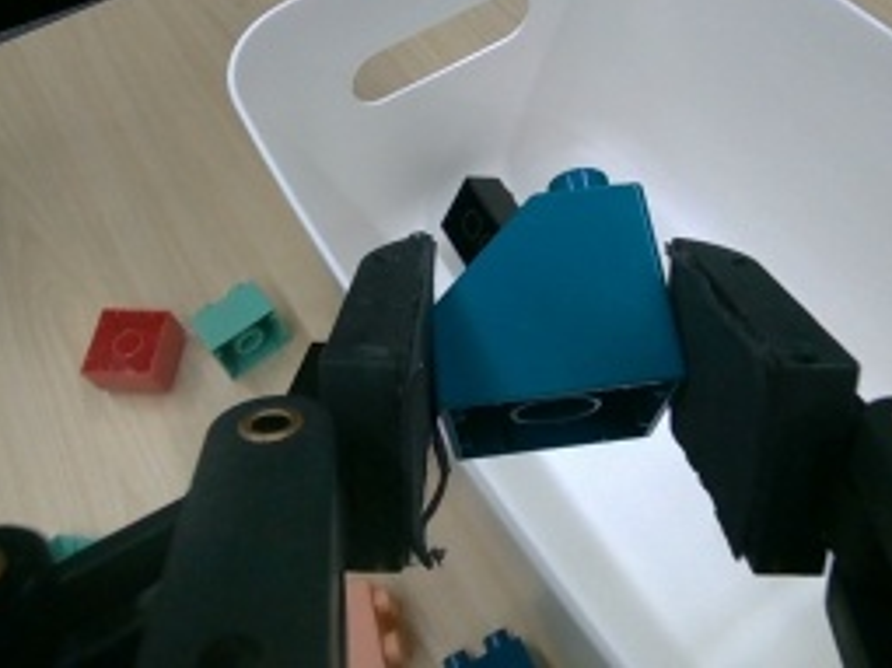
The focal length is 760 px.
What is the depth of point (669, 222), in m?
0.368
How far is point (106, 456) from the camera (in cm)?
32.2
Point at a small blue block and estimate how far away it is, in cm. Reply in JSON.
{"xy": [243, 330], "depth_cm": 32.7}
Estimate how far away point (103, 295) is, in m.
0.365
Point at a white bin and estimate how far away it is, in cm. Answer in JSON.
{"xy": [690, 71], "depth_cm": 31.7}
